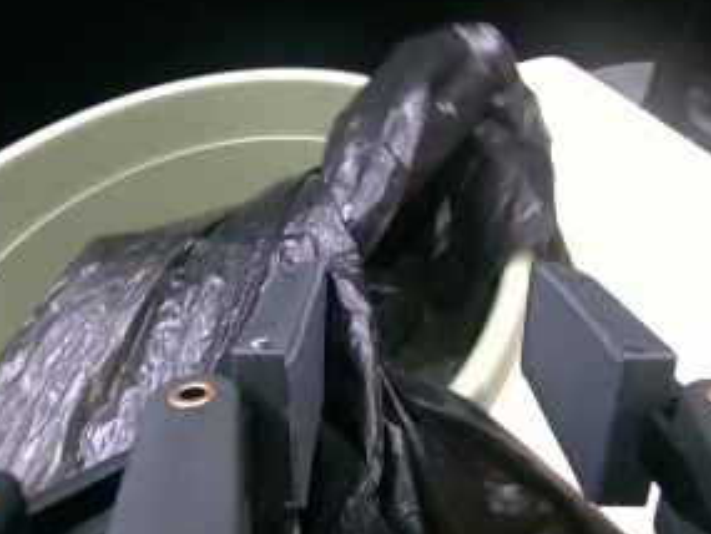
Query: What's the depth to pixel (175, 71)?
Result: 1132mm
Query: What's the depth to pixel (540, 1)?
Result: 1281mm
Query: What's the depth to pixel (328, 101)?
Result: 237mm
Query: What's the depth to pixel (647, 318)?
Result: 355mm
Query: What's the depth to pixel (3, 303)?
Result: 218mm
